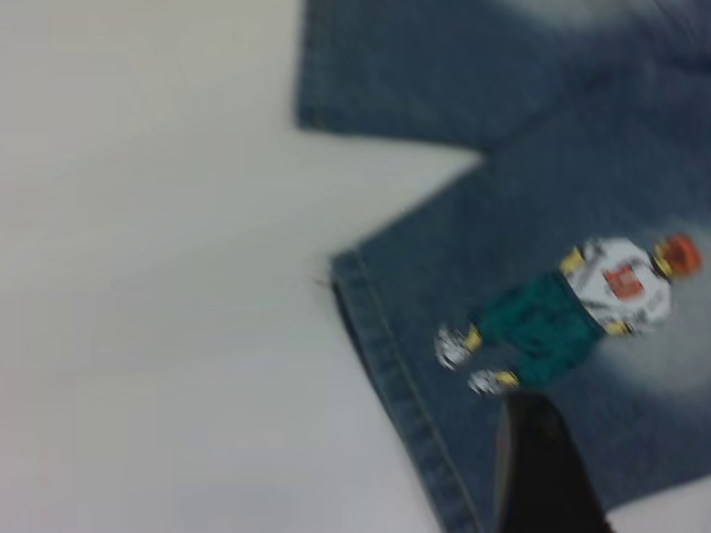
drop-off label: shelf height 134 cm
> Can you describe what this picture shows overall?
A blue denim garment lies on a plain white surface, with a colorful cartoon-like figure in a white top and green bottoms decorating it. A dark, blurry shape, probably part of the gripper, reaches in from the bottom edge. The whole image is somewhat out of focus.
> At what distance from the camera does pixel (174, 301) appear?
Pixel (174, 301) sits about 0.46 meters away.
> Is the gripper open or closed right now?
It's not possible to tell, since only one dark part of it seems to be in view.
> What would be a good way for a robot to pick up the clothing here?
Pinch a hemmed edge firmly and lift slowly so the fabric doesn't slip or bunch up.
> farther from camera: pixel (614, 91) than the point located at (662, 395)?
yes
> Pixel (627, 246) vs pixel (554, 527): is the first one nearer the camera?
no
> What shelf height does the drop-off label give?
134 cm
> Please determine how far apart the point located at (662, 395) and pixel (627, 246) are.
Just about 0.09 meters.
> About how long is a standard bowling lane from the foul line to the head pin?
About 18 meters (60 feet)
